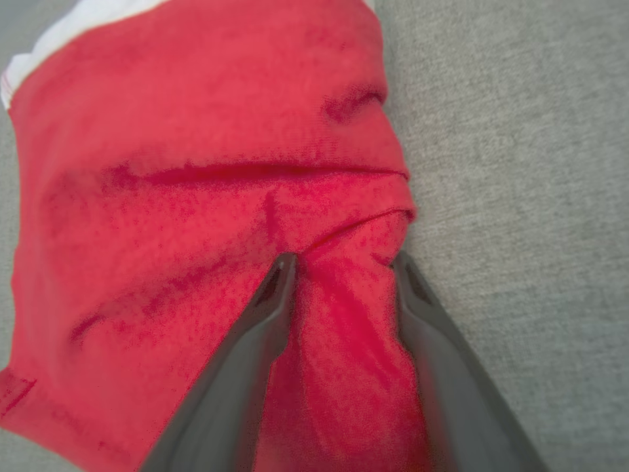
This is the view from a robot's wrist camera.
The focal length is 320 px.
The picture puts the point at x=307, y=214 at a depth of 9.6 cm.
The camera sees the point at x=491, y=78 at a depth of 9.8 cm.
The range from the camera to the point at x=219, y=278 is 10.2 cm.
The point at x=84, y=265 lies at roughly 10.1 cm from the camera.
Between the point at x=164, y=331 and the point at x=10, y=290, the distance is 13.2 cm.
